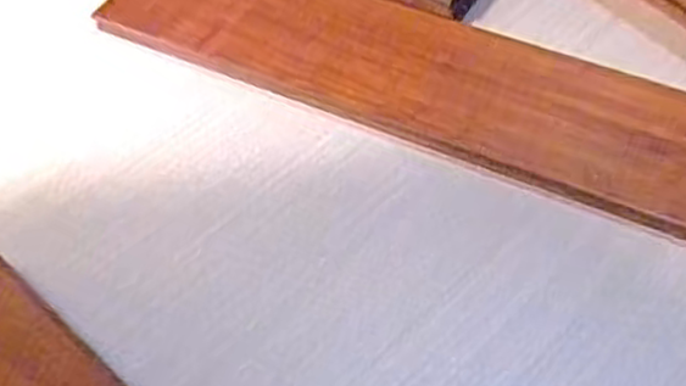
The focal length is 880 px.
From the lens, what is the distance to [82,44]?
121.3 cm

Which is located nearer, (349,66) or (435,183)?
(435,183)

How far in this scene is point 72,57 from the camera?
1219mm

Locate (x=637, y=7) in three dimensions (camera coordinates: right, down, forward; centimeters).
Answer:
(26.9, -17.0, 78.0)

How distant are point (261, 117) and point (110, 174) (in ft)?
0.424

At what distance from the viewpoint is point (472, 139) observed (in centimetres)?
68.6

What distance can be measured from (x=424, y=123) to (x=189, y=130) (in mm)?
198

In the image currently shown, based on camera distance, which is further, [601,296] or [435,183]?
[435,183]

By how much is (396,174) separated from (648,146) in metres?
0.194

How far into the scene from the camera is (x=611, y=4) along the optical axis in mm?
784

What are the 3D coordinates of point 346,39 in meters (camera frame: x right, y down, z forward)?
(0.004, -0.133, 0.773)

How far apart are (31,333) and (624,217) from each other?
0.417 metres

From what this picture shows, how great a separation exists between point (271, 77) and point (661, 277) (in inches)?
14.45

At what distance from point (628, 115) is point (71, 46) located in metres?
0.803

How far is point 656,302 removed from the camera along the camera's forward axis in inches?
22.42

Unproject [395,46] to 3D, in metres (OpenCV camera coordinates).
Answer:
(0.046, -0.126, 0.760)

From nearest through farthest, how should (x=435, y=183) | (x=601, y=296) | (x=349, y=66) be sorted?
(x=601, y=296), (x=435, y=183), (x=349, y=66)

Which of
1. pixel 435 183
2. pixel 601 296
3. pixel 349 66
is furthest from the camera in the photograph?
pixel 349 66

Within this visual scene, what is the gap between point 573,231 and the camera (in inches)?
24.40

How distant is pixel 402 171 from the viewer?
675 mm

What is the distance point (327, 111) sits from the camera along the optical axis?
73.3 cm

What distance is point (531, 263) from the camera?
0.605 metres
